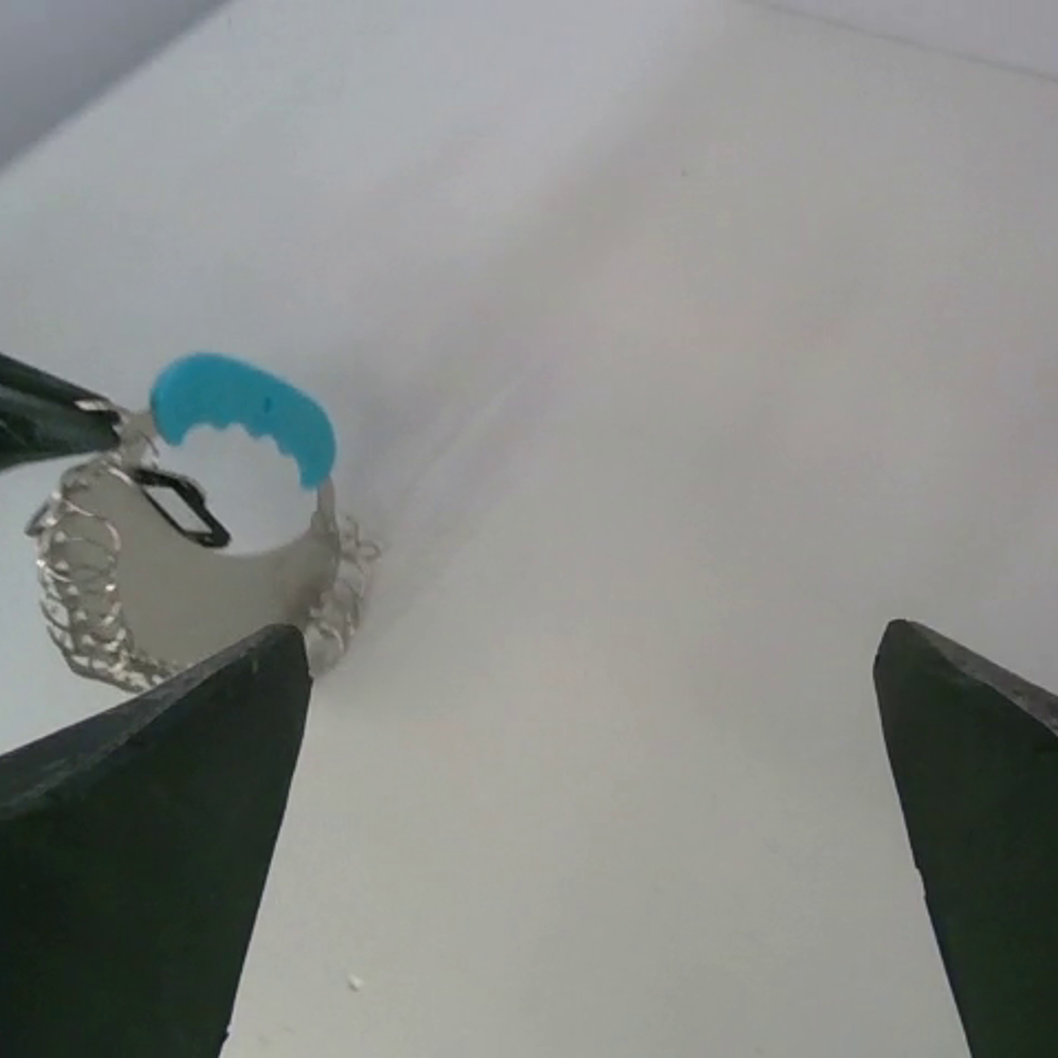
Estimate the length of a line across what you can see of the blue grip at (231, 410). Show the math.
Real size: about 7.1 cm
Edge pixels: (155, 385), (335, 445)
Size in the image = sqrt((335 - 155)^2 + (445 - 385)^2) = 190 px
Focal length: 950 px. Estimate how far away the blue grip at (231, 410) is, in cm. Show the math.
Distance = focal length * real size / size in the image = 950 * 7.1 / 190 = 35.5 cm
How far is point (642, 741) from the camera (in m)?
0.397
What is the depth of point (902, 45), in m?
0.611
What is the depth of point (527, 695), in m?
0.414
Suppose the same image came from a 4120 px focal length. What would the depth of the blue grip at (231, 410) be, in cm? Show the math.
Distance = focal length * real size / size in the image = 4120 * 7.1 / 190 = 154.0 cm
